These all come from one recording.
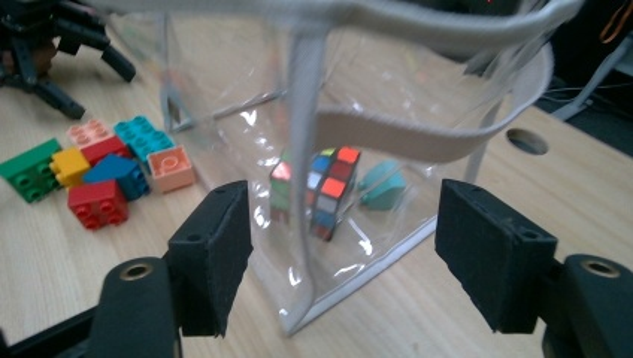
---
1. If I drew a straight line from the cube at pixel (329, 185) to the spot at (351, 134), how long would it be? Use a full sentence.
The real-world distance between the cube at pixel (329, 185) and the spot at (351, 134) is approximately 123 mm.
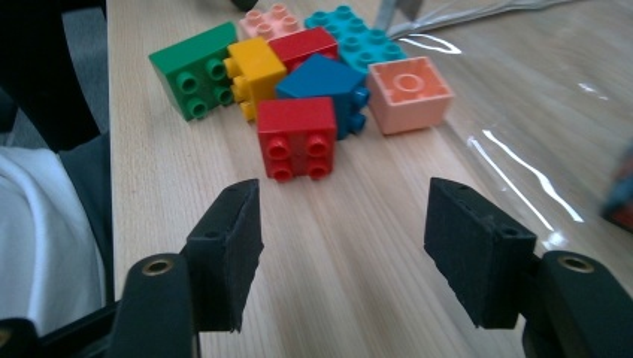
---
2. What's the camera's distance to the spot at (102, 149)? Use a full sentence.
In camera coordinates, the spot at (102, 149) has a depth of 259 mm.
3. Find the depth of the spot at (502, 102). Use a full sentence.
The spot at (502, 102) appears at a camera distance of 181 mm.
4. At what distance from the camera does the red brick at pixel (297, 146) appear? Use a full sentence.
Along the camera's viewing axis, the red brick at pixel (297, 146) is 137 mm out.
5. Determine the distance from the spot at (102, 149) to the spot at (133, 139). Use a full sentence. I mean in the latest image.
The real-world distance between the spot at (102, 149) and the spot at (133, 139) is approximately 115 mm.
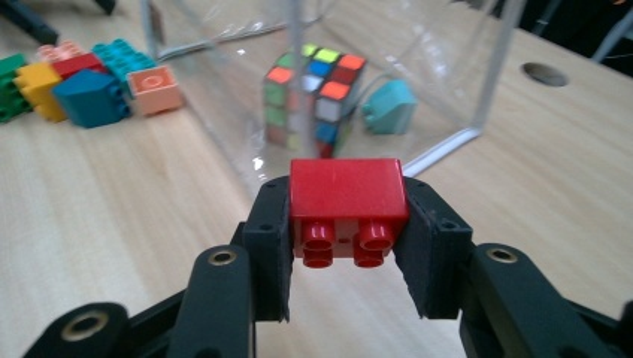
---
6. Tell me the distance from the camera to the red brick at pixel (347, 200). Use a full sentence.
The photo places the red brick at pixel (347, 200) at a depth of 80 mm.
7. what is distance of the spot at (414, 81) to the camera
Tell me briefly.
The spot at (414, 81) is at a depth of 328 mm.
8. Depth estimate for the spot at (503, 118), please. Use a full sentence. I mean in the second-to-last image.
The spot at (503, 118) appears at a camera distance of 174 mm.
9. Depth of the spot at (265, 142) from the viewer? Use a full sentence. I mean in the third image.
From where the picture was taken, the spot at (265, 142) is about 253 mm away.
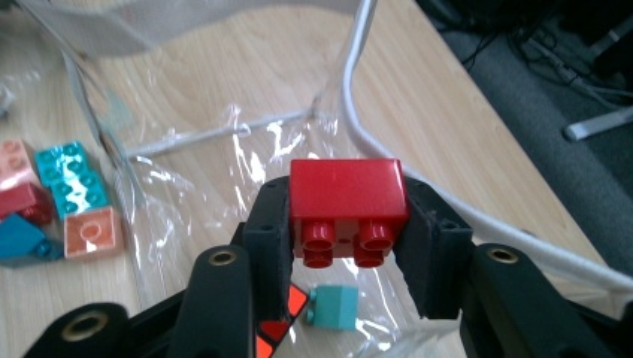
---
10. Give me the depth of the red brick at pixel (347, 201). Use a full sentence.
The red brick at pixel (347, 201) has a depth from the camera of 79 mm.
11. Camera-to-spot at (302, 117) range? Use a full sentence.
Along the camera's viewing axis, the spot at (302, 117) is 339 mm out.
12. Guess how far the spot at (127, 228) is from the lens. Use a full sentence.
The photo places the spot at (127, 228) at a depth of 261 mm.
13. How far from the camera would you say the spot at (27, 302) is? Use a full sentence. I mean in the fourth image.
Looking through the camera, the spot at (27, 302) is about 228 mm away.
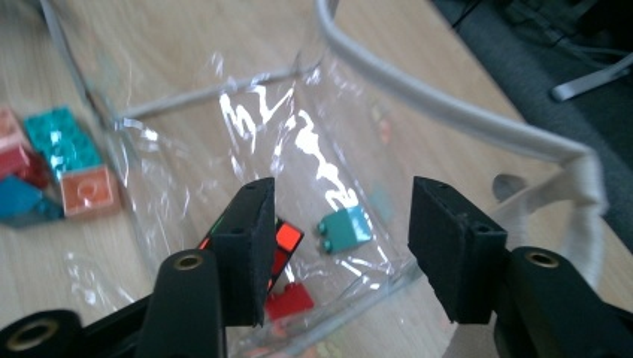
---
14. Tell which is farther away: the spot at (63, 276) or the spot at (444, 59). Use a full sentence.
Between the spot at (63, 276) and the spot at (444, 59), the greater distance from the camera belongs to the spot at (444, 59).
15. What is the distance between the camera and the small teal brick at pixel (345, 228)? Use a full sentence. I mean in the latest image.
Relative to the camera, the small teal brick at pixel (345, 228) sits at a depth of 270 mm.
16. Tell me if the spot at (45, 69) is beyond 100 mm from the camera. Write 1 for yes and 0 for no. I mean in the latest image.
1
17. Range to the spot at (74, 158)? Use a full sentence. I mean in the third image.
The camera sees the spot at (74, 158) at a depth of 227 mm.
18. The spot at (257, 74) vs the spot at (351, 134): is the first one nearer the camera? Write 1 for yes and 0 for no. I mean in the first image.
0
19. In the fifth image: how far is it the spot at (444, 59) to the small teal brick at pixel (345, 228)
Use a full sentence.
In the real scene, the spot at (444, 59) and the small teal brick at pixel (345, 228) are separated by 270 mm, point to point.
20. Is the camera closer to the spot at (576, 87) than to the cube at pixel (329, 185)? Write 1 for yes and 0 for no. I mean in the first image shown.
0
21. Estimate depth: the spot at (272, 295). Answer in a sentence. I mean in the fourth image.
The camera's distance to the spot at (272, 295) comes out to 70 mm.
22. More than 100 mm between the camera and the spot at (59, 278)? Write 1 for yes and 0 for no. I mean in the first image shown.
1
